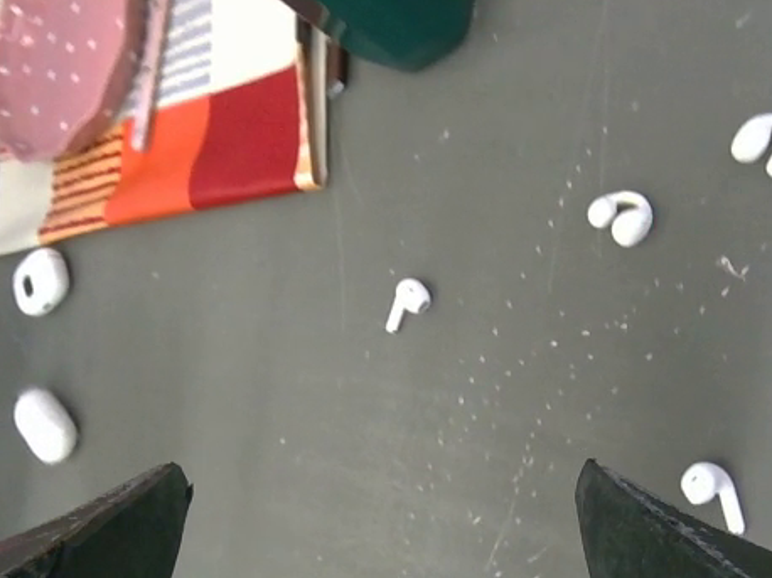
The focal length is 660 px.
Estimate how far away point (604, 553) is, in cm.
13.1
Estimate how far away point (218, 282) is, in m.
0.438
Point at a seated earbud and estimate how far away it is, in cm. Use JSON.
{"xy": [631, 223], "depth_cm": 29.2}
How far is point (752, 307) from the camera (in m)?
0.271
